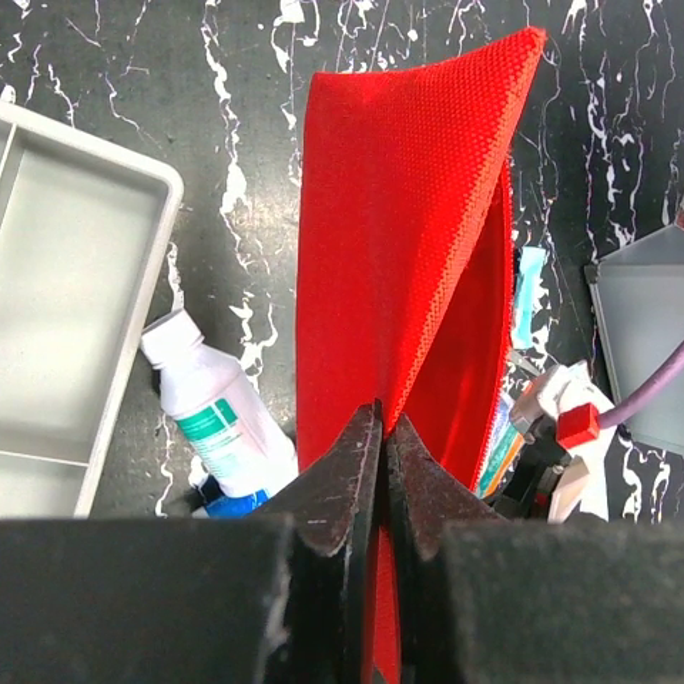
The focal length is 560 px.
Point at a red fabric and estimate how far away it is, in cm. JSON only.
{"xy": [405, 217], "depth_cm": 12.6}
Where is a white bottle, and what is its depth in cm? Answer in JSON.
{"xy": [208, 395], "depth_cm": 27.6}
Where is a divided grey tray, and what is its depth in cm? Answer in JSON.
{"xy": [60, 217], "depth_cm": 27.3}
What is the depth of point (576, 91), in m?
0.42
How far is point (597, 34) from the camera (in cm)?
42.3
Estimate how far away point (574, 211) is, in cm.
43.3
